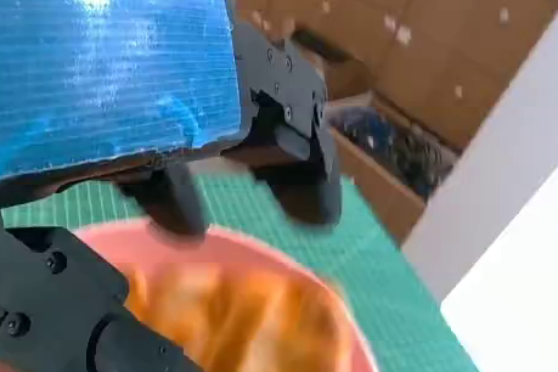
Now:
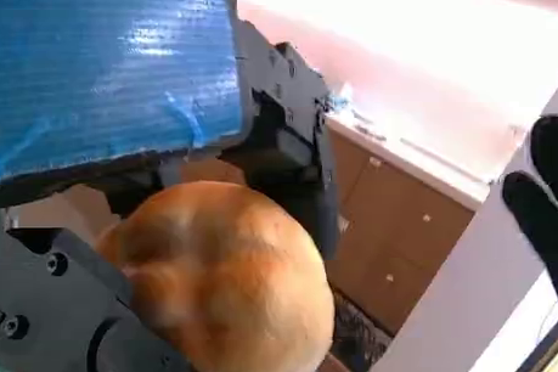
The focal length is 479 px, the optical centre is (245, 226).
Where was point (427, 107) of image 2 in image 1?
out of view
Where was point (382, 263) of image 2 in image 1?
[450, 75]
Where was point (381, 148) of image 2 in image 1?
out of view
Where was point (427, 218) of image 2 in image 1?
[504, 15]
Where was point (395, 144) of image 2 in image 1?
out of view
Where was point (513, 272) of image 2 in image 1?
out of view
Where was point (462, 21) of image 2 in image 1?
out of view
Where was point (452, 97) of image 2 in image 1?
out of view
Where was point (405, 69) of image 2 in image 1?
out of view
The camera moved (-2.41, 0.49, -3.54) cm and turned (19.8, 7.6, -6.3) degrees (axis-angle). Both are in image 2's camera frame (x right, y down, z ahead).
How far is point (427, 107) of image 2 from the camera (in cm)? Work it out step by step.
Same point in image 1: out of view, so can't triangulate
Depth ≈ 183.5 cm
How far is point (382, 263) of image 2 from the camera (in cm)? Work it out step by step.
Same point in image 1: (450, 75)
Lens distortion: small
Corrected for the turn = (450, 75) rotated by (-19.8, -7.6, 6.3) degrees = (377, 266)
Parallax in x = 377 − 382 = -5 px, too small to triangulate
Depth ≈ 176.2 cm
